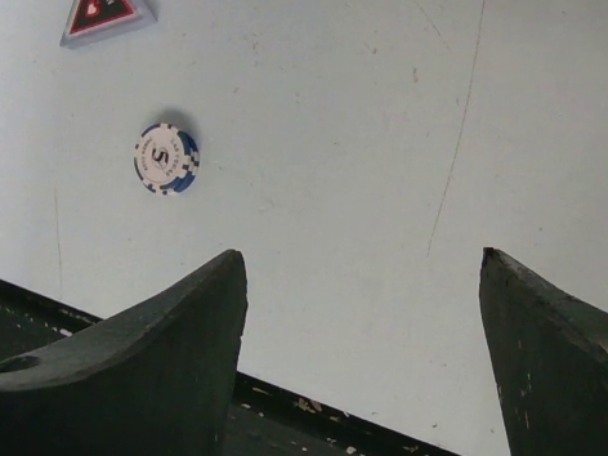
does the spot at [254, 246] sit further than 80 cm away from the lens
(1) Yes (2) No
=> 2
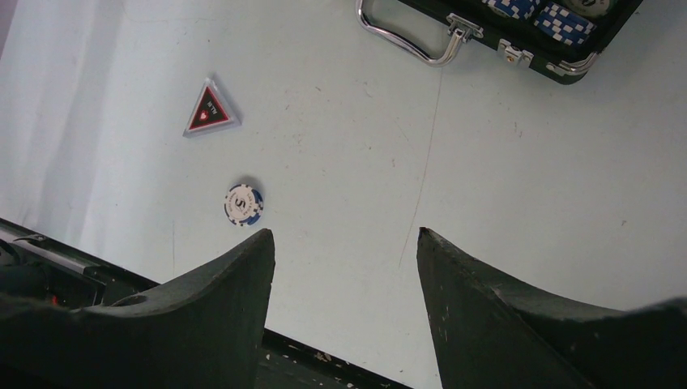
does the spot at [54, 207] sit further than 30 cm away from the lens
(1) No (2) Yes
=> 2
